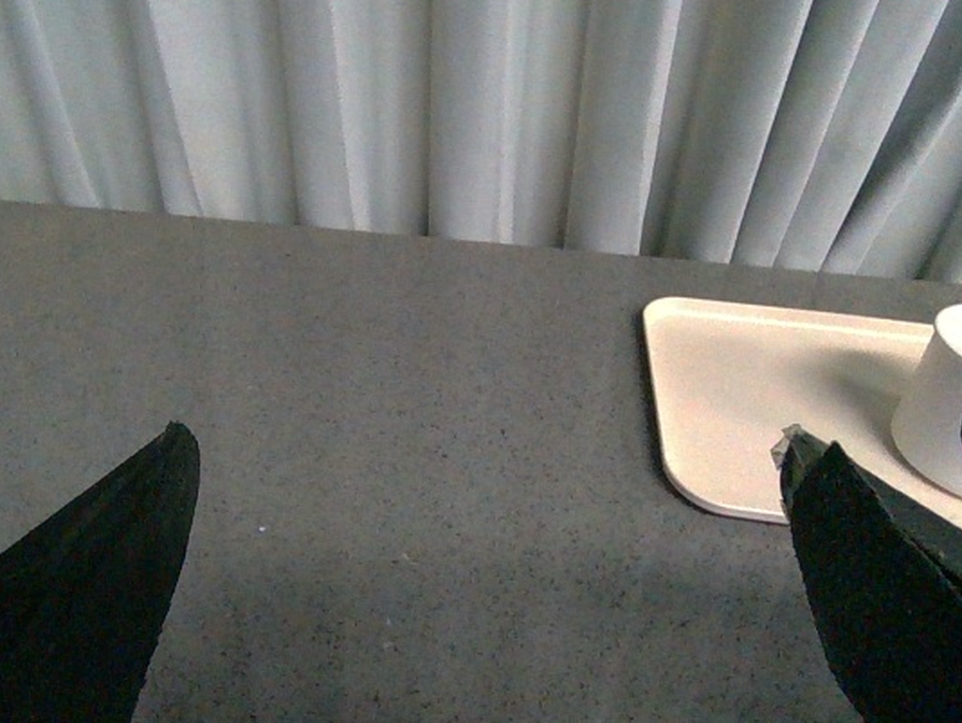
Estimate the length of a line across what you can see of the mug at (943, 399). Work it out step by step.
True size ≈ 10.7 cm
Opposite edges: (943, 309), (943, 489)
Size in the image = 489 - 309 = 180 px
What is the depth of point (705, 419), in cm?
47.6
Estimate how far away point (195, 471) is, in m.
0.10
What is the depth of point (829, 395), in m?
0.50
